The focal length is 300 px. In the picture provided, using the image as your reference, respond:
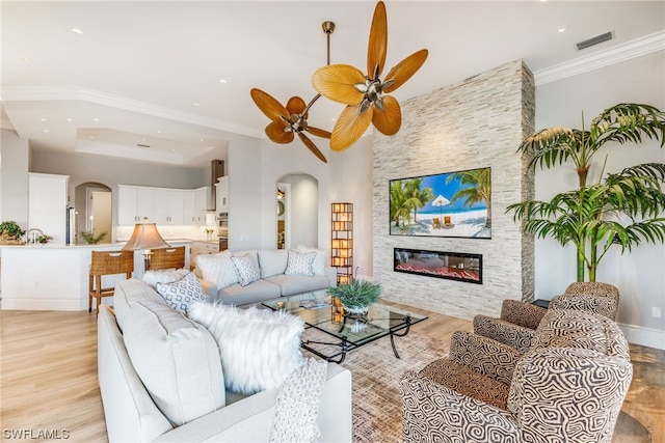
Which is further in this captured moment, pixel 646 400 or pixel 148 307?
pixel 646 400

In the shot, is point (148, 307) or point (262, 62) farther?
point (262, 62)

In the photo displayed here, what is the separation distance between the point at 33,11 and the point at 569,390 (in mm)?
4585

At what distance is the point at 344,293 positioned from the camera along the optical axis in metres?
2.77

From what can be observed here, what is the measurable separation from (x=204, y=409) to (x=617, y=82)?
16.1ft

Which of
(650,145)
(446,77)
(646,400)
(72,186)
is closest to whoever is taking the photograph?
(646,400)

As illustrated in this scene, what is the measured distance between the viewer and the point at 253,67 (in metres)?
3.69

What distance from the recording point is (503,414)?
119cm

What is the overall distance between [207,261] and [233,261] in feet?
1.16

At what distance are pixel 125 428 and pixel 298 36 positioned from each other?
11.0 feet

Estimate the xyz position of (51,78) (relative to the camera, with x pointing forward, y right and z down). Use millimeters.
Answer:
(3867, -3660, -1867)

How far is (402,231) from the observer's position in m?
4.85

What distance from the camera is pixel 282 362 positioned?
1.31m

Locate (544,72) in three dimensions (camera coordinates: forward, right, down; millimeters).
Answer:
(3783, 2707, -1906)

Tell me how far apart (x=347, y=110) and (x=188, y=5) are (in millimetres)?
1752

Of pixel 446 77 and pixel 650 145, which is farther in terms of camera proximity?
pixel 446 77

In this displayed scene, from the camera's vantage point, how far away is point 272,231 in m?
6.28

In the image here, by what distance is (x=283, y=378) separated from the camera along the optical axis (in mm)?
1302

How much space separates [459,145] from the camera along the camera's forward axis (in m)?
4.15

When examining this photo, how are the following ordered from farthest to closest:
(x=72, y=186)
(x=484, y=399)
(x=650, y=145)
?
(x=72, y=186)
(x=650, y=145)
(x=484, y=399)

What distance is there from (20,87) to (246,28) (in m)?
3.60

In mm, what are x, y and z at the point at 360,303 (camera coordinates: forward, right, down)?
(2742, 254, 758)

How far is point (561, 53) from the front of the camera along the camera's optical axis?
3424 millimetres
